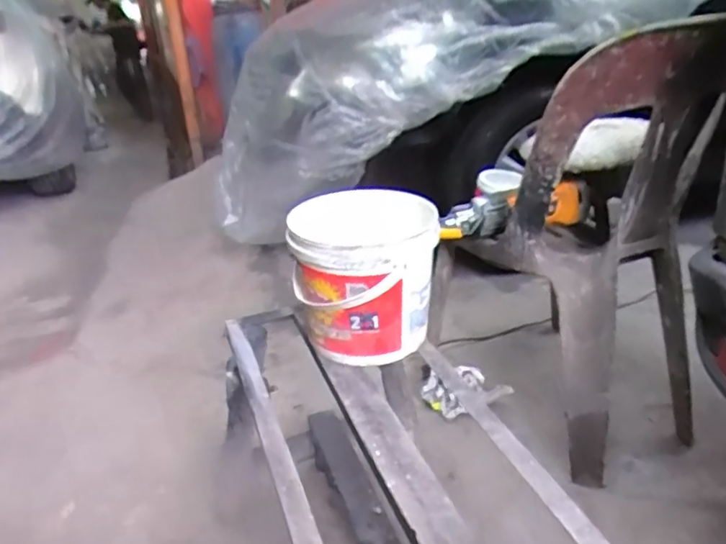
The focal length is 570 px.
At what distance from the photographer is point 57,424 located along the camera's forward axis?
1.412 metres

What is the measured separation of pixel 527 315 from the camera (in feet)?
5.304

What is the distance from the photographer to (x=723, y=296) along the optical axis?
2.291 feet

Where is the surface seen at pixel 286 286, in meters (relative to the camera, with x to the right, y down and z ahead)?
(-0.241, 0.044, 1.795)

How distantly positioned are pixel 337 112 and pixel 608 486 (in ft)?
3.430

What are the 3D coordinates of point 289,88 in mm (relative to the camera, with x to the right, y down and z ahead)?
(-199, -500, 1553)

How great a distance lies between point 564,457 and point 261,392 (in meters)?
0.607

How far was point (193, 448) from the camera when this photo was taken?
1151 millimetres

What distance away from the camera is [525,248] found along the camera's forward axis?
0.942 metres

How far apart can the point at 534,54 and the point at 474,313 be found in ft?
2.288

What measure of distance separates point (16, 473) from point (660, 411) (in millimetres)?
1377

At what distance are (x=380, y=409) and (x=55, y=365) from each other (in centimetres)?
140.2

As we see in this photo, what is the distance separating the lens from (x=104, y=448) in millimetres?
1251

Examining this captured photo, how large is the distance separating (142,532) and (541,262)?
83.9 cm

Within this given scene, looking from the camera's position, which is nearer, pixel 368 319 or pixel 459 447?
pixel 368 319

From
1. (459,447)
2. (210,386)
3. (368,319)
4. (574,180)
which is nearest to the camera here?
(368,319)

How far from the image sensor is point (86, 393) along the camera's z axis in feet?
4.931

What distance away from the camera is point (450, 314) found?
5.023 ft

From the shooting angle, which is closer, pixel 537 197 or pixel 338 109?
pixel 537 197

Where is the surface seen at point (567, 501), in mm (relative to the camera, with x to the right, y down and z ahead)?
(196, 221, 549)

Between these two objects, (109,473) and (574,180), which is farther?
(109,473)

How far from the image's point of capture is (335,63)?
148.6cm

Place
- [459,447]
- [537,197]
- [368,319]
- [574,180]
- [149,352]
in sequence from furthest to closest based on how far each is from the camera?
1. [149,352]
2. [459,447]
3. [574,180]
4. [537,197]
5. [368,319]
